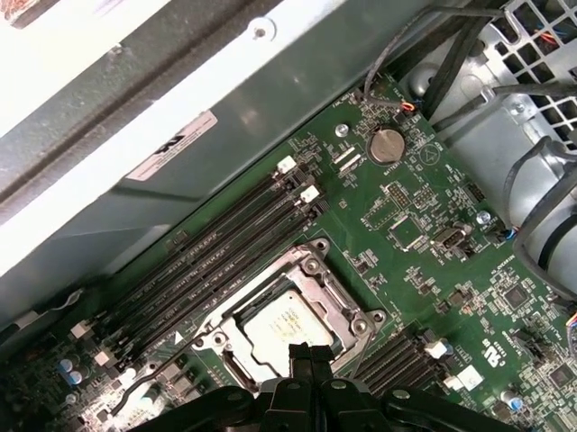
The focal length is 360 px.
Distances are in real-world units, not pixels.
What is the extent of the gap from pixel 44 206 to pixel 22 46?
0.731ft

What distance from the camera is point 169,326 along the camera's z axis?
21.4 centimetres

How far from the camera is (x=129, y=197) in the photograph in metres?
0.12

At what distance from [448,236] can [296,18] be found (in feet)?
0.57

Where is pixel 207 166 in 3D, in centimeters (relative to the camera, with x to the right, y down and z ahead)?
(-3.4, -2.3, 15.2)

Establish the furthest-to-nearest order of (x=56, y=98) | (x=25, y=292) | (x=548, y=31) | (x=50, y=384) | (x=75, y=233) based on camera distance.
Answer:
(x=50, y=384) → (x=548, y=31) → (x=25, y=292) → (x=75, y=233) → (x=56, y=98)

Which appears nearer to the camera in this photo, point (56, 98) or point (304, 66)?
point (56, 98)

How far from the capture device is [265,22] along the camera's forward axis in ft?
0.21

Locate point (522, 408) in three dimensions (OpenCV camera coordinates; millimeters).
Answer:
(146, 118, 221)

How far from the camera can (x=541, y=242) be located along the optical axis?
22.7 cm

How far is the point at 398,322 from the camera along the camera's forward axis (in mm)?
218

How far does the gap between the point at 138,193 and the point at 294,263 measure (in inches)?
4.47

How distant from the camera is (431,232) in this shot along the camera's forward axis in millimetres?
216

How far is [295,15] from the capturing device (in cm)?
6.4

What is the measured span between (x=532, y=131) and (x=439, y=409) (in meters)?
0.21

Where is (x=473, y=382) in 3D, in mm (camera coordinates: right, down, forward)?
(115, 101, 220)

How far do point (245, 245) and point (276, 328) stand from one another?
0.170 feet

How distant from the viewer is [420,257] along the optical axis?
217 mm

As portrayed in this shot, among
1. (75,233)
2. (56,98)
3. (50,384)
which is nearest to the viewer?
(56,98)

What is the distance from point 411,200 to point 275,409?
158 mm

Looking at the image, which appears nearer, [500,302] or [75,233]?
[75,233]

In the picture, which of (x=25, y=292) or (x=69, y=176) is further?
(x=25, y=292)

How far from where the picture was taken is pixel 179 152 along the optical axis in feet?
0.37
